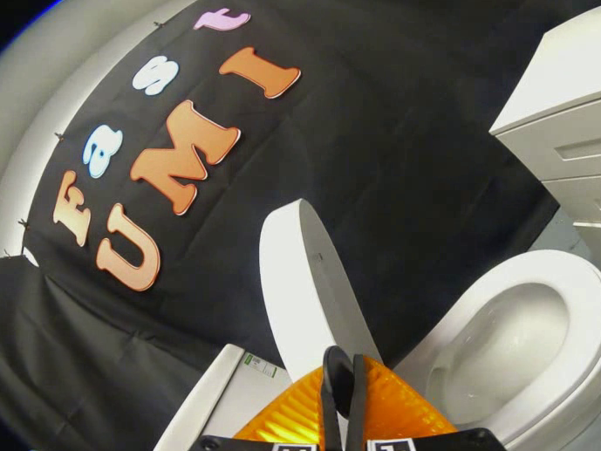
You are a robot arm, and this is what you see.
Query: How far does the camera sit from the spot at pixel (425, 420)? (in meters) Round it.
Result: Roughly 0.07 m
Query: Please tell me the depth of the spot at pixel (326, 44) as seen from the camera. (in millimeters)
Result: Roughly 886 mm
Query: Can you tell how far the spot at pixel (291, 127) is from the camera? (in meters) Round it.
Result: Roughly 0.92 m
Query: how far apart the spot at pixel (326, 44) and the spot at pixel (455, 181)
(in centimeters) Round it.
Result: Roughly 78 cm
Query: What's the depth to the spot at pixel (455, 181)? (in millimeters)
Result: Roughly 918 mm
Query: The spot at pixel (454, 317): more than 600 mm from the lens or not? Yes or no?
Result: No
